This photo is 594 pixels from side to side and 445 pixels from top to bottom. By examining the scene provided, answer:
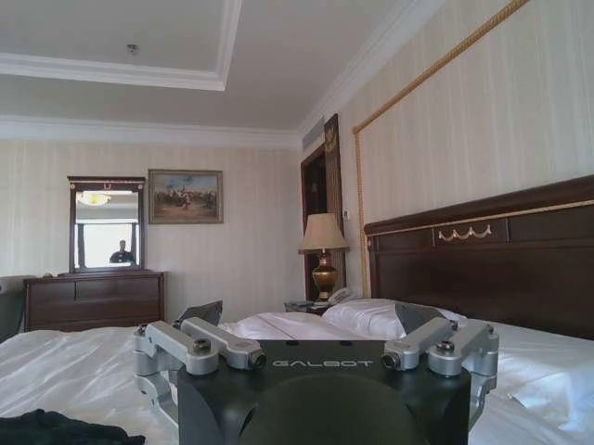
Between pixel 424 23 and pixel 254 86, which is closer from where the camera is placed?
pixel 424 23

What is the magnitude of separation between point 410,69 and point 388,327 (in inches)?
60.97

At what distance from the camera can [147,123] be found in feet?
12.966

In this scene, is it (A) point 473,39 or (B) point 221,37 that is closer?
(A) point 473,39

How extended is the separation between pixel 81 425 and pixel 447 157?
6.113 feet

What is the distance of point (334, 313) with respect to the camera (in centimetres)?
220.7

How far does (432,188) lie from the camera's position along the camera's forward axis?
6.607 ft

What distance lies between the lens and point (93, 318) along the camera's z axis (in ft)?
10.675

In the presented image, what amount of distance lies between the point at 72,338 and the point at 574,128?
2244 millimetres

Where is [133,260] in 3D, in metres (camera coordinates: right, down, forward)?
(-1.676, 0.378, 3.791)

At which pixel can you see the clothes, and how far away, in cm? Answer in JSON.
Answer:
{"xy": [56, 428], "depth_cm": 76.1}

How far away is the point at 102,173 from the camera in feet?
12.541

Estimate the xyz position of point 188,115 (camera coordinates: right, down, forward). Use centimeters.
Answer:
(-109.3, -114.9, 379.7)

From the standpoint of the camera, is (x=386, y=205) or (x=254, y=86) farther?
(x=254, y=86)

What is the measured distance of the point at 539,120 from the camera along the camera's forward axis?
54.75 inches

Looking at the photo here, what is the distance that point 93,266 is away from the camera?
3674mm

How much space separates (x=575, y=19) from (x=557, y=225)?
0.726 metres

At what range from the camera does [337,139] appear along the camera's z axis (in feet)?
10.880
